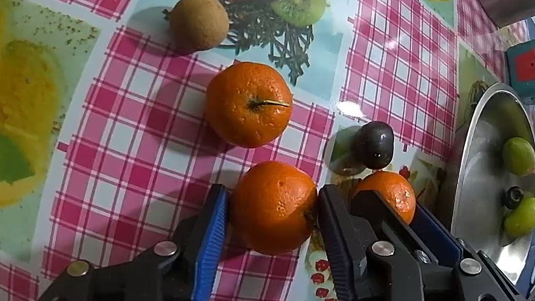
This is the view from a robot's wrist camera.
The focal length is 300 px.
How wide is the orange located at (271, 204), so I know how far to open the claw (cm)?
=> 3.1 cm
